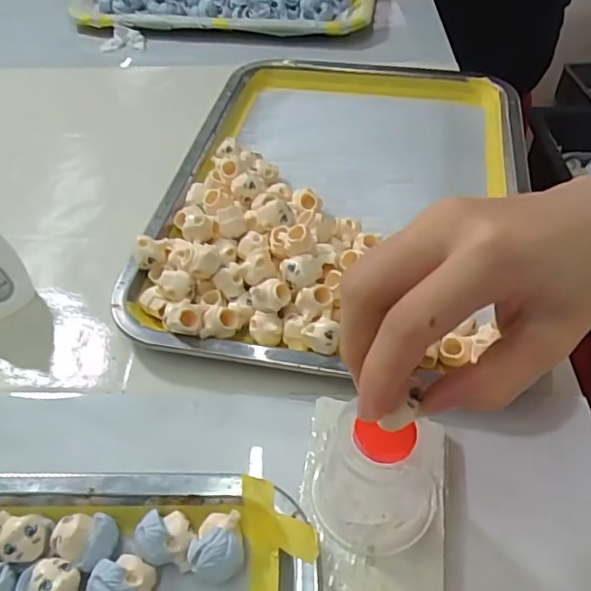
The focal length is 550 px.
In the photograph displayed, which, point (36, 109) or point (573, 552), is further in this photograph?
point (36, 109)

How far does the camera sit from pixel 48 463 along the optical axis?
0.293 meters

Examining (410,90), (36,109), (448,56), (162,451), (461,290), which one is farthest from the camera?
(36,109)

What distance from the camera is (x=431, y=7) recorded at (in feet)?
2.311

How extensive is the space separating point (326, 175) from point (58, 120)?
1.469 feet

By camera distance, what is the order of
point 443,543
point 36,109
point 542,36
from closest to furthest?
point 443,543 → point 36,109 → point 542,36

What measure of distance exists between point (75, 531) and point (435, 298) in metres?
0.190

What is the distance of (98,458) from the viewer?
295 mm

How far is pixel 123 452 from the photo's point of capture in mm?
298

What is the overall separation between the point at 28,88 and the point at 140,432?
0.553 m

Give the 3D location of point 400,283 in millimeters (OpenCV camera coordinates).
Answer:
(36, -4, 187)

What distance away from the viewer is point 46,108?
2.286ft

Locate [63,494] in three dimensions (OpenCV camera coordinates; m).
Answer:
(-0.112, 0.096, 0.264)

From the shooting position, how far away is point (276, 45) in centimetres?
61.7

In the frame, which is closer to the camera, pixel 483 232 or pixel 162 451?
pixel 483 232

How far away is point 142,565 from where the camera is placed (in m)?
0.240

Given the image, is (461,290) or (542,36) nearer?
(461,290)

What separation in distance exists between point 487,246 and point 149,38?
59.5cm

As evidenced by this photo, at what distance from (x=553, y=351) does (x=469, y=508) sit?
0.358 ft

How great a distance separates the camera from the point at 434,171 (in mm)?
440

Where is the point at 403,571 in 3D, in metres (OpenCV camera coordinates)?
(0.048, 0.122, 0.243)

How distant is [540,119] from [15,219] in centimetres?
75.9

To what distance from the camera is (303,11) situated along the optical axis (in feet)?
2.084
